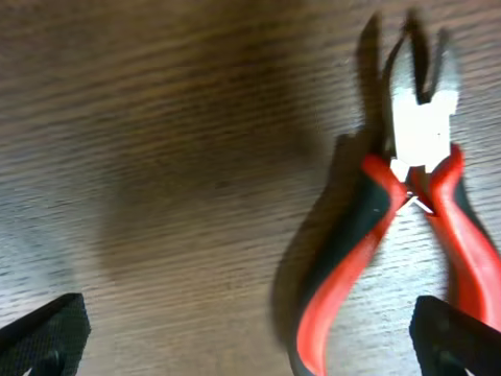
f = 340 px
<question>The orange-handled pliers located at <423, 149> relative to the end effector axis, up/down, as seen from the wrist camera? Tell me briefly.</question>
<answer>Just 1.8 inches up.</answer>
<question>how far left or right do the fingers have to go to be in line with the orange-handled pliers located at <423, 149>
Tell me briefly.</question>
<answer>Best guess: 1.7 inches to the right.</answer>
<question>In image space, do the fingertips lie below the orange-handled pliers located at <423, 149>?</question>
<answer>Yes.</answer>
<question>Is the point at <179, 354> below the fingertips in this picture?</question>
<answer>Yes.</answer>
